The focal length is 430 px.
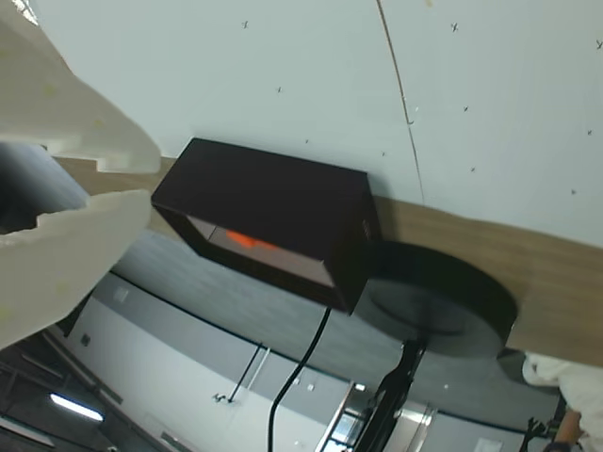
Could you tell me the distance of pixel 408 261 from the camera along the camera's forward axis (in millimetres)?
305

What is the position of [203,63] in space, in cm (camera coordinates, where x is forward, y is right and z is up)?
(24.0, -5.3, 8.9)

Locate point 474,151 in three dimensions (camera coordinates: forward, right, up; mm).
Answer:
(195, 89, 31)

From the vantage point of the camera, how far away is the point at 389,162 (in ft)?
0.780

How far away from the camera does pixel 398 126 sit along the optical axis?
21.0 cm

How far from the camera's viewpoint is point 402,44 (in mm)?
166

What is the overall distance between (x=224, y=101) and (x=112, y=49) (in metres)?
0.099

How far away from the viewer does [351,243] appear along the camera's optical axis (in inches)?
10.19

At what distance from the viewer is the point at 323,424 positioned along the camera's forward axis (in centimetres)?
433.4

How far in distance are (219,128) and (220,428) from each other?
5267mm

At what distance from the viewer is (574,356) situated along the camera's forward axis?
0.333 m

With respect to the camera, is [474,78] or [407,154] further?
[407,154]

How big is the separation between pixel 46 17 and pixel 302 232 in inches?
10.44

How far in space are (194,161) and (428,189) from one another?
16.4 cm

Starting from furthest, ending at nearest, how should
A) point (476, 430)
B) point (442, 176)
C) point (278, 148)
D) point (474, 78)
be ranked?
1. point (476, 430)
2. point (278, 148)
3. point (442, 176)
4. point (474, 78)

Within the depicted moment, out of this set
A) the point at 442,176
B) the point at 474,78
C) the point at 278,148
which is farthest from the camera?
the point at 278,148

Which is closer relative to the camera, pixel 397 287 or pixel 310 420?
pixel 397 287

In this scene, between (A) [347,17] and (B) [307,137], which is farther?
(B) [307,137]

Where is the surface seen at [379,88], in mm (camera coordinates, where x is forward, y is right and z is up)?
(195, 41, 59)

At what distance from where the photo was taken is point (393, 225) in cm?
29.6

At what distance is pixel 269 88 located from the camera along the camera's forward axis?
0.233 m

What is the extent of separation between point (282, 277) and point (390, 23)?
9.15 inches
